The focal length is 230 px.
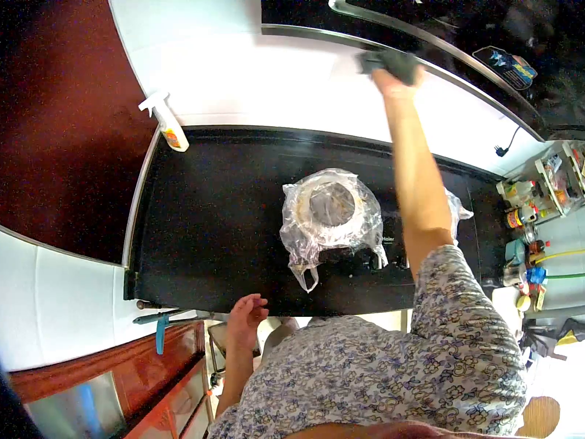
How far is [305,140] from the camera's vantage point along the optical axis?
0.75 m

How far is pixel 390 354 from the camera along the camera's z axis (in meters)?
0.20

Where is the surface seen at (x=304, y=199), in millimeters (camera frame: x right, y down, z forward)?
(35, -58, 653)

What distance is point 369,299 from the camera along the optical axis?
0.64 meters

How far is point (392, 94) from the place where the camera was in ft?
0.91

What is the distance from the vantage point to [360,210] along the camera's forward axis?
0.68m

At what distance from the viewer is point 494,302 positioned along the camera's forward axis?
0.62 m

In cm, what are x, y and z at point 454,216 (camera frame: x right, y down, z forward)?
(60.0, -1.3, 67.8)

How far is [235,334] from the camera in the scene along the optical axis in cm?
39.4

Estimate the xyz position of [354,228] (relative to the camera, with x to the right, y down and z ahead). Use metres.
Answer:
(0.186, 0.028, 0.661)

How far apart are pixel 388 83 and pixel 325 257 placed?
1.646 feet

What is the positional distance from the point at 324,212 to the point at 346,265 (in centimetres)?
17.6

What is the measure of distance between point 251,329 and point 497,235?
1.13 meters

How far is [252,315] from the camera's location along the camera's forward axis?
0.43 m

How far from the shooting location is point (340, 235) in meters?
0.65
